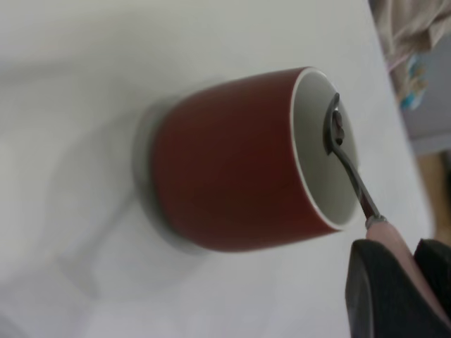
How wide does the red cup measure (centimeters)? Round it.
9

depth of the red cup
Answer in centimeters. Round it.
19

